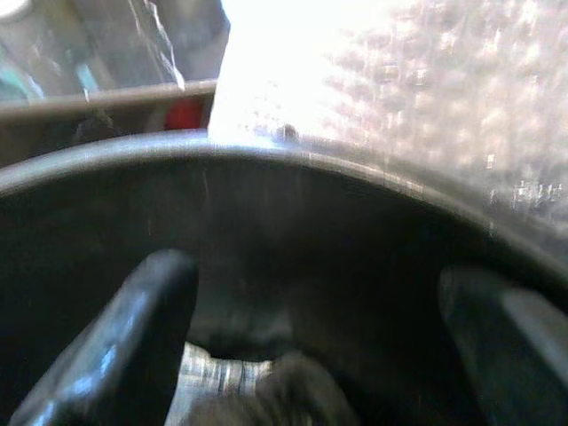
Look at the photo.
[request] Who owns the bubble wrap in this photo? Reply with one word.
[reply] Unknown
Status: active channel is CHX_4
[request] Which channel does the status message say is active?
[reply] The active channel is CHX_4.
[request] Guess how far the point at (x=267, y=400) is from the lens. Measure in cm.
[reply] Looking through the camera, the point at (x=267, y=400) is about 19.1 centimetres away.
[request] Who is nearer to the camera, the surface at (x=482, y=263) or the surface at (x=333, y=128)?
[reply] Weighing the surface at (x=482, y=263) against the surface at (x=333, y=128) for camera distance, the nearer is the surface at (x=482, y=263).
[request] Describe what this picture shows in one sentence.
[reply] A blurry close-up shows two dark gripper fingers reaching into a dark container with a curved rim, with shiny bubble wrap behind it and a checked item and something dark and fuzzy at the bottom.
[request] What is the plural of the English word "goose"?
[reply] The plural of "goose" is "geese".
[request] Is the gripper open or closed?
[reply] It looks open.
